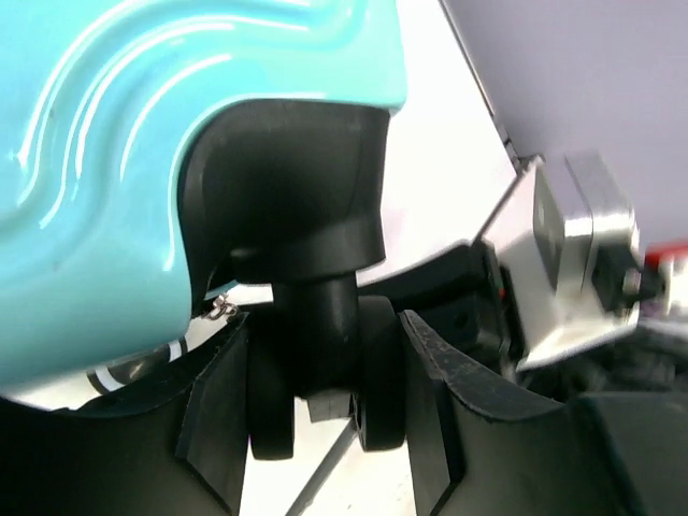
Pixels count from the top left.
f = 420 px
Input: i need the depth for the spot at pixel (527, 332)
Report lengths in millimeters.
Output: 175 mm
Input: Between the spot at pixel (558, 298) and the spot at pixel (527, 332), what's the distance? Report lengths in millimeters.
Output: 21 mm
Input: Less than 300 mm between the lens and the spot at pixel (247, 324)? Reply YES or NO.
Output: YES
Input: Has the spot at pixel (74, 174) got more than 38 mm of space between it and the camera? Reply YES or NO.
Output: YES
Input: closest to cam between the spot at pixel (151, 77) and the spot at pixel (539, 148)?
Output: the spot at pixel (151, 77)
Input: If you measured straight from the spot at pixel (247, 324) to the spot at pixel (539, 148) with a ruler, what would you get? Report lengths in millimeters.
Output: 582 mm
